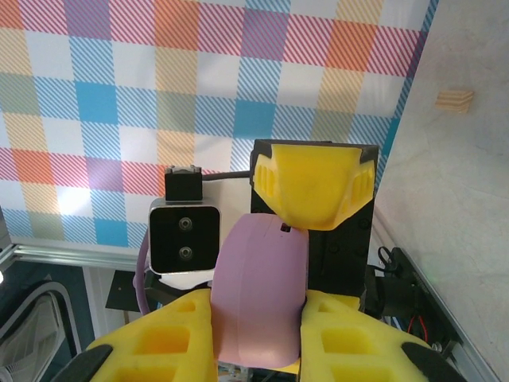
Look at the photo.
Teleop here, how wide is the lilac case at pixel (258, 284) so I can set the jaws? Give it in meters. Approx. 0.025 meters.
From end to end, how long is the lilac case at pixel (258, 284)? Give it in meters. Approx. 0.044 meters.
